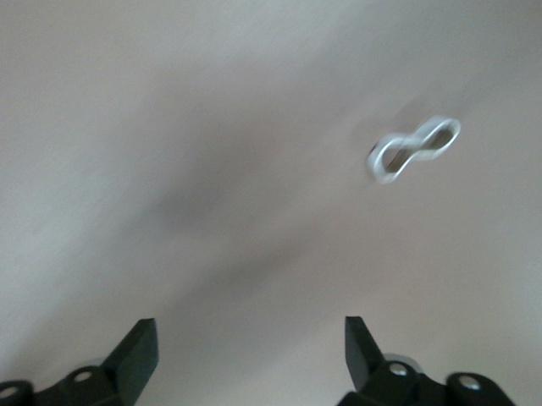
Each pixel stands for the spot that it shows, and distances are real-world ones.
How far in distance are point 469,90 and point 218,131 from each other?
202 mm

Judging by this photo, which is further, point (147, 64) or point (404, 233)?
point (404, 233)

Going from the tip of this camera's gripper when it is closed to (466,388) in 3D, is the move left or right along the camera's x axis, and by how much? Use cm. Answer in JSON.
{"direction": "right", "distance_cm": 6.6}

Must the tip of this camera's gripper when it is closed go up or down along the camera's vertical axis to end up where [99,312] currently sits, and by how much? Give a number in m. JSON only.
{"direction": "down", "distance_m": 0.048}

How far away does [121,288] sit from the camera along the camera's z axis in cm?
31.3

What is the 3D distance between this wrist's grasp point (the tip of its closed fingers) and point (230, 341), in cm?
20.7

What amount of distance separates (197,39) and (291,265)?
0.679ft

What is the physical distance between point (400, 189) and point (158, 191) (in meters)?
0.210

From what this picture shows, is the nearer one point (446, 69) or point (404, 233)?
point (446, 69)

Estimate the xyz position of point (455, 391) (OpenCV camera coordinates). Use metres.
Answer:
(0.052, 0.053, 0.093)

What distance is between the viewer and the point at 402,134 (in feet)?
0.880

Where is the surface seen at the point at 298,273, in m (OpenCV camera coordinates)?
(0.025, 0.067, 0.319)

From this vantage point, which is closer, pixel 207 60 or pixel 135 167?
pixel 207 60

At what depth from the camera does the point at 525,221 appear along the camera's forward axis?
31.0 cm

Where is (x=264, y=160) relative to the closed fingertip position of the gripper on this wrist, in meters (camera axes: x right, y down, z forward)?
(0.004, -0.096, 0.107)

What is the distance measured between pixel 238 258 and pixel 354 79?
0.183m

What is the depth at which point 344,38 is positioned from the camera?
237mm

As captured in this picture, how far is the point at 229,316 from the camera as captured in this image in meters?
0.335

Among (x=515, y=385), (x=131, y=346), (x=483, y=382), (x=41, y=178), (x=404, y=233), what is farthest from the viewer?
(x=515, y=385)

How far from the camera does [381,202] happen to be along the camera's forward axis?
0.960 ft

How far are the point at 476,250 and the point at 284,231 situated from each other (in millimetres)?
192

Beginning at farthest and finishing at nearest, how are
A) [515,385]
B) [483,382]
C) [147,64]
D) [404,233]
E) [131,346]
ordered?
[515,385] > [404,233] > [147,64] > [131,346] > [483,382]

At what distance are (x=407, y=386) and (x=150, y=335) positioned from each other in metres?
0.104

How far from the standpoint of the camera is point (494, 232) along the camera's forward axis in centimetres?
31.3

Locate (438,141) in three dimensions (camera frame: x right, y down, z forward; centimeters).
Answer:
(13.5, -5.1, 26.7)

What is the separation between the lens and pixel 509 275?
0.335 m

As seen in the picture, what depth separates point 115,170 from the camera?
266mm
